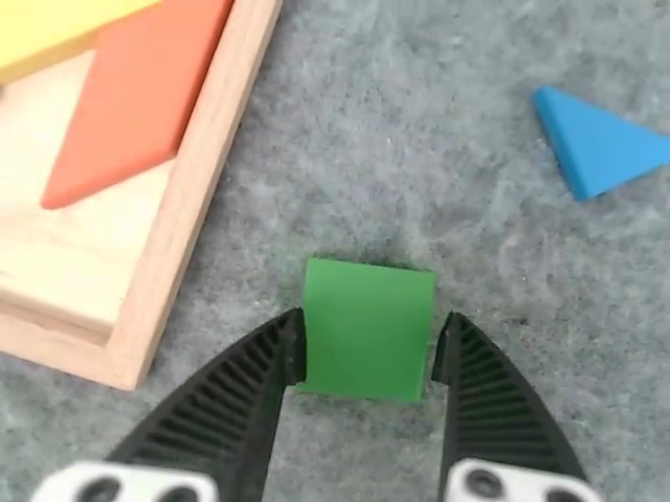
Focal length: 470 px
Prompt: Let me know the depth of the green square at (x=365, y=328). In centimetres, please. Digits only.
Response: 13.2

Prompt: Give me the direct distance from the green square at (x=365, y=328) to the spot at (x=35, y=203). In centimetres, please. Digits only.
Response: 9.9

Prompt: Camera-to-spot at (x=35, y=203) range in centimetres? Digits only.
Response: 13.3

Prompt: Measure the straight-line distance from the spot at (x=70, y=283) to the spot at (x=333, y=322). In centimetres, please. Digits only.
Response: 7.4

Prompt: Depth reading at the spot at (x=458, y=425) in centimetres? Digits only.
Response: 9.2

